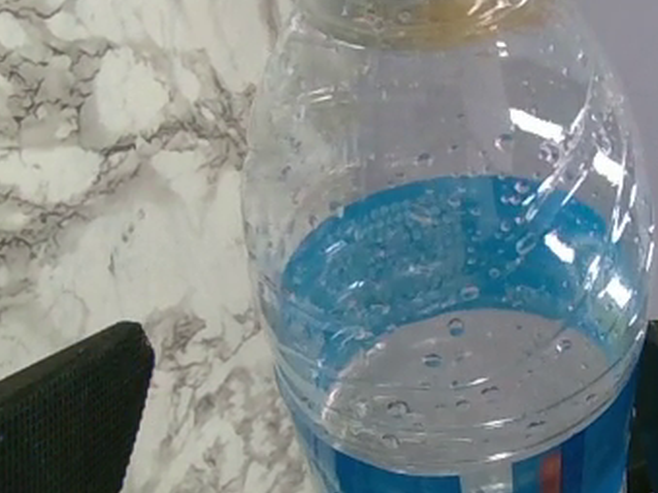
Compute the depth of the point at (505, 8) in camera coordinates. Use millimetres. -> 101
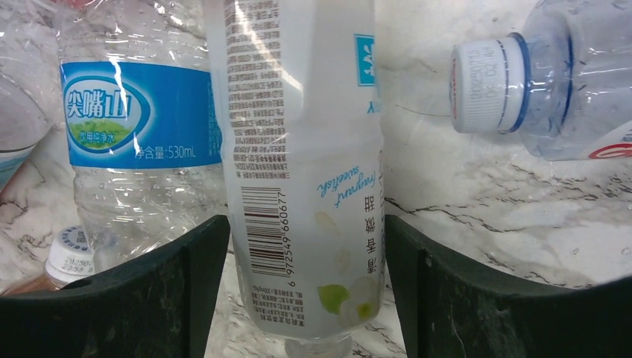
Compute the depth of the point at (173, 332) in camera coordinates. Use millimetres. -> 91
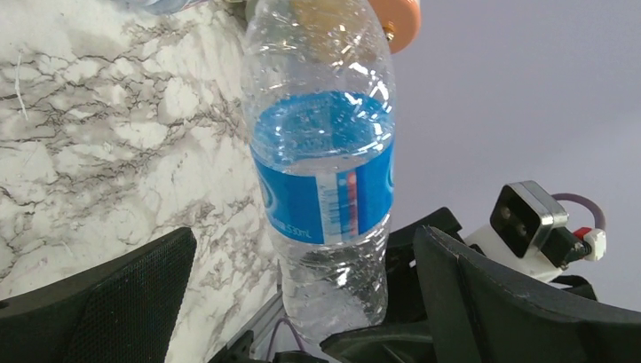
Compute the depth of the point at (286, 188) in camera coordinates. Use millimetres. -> 147
